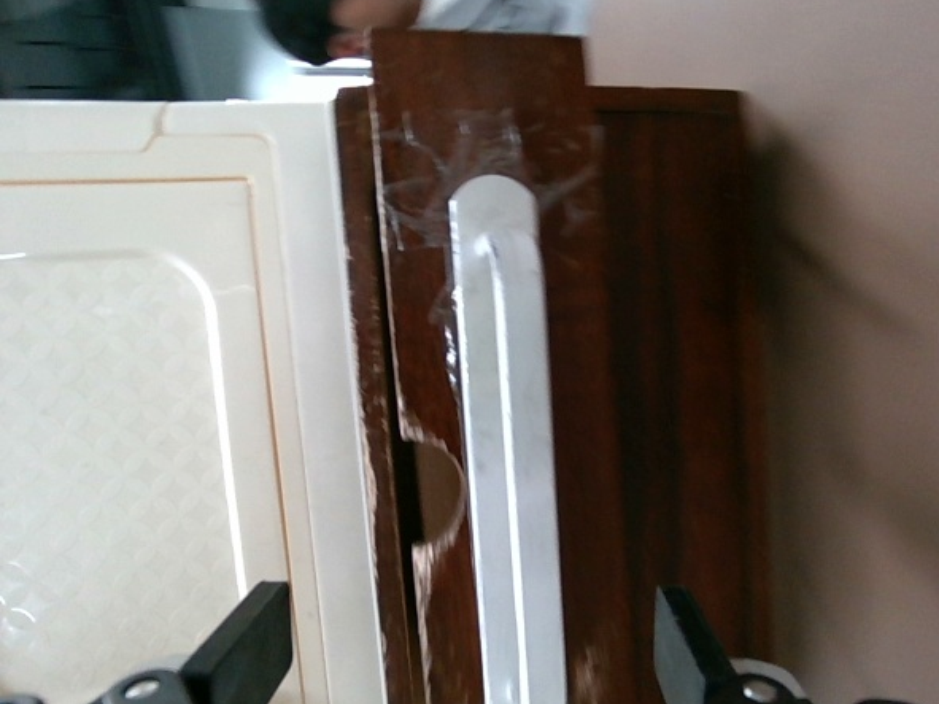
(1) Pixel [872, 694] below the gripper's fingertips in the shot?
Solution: yes
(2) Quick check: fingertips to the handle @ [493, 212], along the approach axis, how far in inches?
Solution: 2.3 inches
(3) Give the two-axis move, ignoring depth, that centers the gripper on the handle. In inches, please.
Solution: right: 0.2 inches, then up: 3.7 inches
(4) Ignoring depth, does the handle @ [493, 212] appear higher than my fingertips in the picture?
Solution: yes
